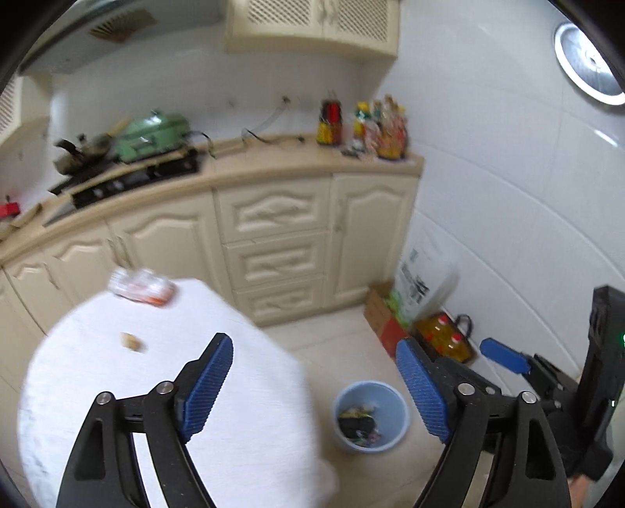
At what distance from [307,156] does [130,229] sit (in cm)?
68.6

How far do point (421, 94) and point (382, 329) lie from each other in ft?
3.528

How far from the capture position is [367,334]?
119.0 centimetres

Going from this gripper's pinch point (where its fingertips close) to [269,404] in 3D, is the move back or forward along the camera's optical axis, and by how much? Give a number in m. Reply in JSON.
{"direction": "forward", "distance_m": 0.114}

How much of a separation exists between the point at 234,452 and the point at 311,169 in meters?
0.764

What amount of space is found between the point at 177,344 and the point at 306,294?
0.819 meters

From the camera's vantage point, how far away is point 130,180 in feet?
2.211

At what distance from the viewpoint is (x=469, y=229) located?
2.409ft

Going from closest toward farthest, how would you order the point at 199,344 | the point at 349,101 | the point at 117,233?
the point at 199,344
the point at 117,233
the point at 349,101

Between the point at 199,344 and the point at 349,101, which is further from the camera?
the point at 349,101

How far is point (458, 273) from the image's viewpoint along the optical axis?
824mm

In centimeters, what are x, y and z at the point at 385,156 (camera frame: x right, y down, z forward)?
(28.9, -46.8, 87.2)

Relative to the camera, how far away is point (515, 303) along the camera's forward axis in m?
0.588

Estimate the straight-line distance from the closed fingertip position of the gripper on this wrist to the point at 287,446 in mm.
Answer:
165

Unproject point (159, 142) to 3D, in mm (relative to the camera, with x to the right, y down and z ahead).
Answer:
(-490, -421, 587)

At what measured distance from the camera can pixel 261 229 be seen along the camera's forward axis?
0.827 m

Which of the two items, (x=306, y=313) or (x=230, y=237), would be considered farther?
(x=306, y=313)

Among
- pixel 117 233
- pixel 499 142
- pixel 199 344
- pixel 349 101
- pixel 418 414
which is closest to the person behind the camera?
pixel 199 344

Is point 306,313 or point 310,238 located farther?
point 306,313

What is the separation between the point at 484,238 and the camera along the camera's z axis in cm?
67.9

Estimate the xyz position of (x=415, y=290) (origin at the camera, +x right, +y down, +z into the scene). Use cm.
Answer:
(39.6, 6.3, 89.3)

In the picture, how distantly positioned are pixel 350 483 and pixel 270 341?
74.2 centimetres

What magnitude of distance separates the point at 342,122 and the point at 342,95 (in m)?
0.257

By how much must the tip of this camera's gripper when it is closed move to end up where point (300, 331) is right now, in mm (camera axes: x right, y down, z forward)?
(-61, 247, 1051)

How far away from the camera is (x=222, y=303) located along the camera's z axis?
0.362m

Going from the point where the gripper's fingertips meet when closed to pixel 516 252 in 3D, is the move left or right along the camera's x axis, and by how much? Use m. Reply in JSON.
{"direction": "right", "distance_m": 0.625}

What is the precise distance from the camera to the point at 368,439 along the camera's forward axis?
72.7cm
